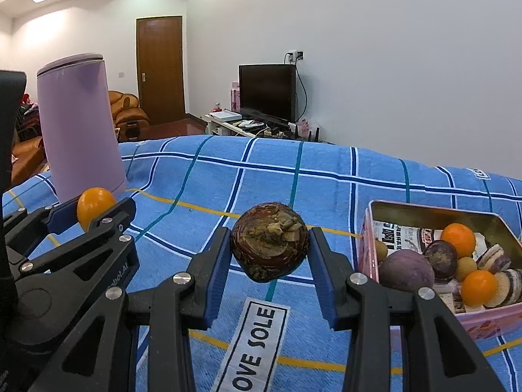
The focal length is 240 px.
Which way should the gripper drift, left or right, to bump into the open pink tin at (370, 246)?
right
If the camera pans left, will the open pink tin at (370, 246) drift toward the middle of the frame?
no
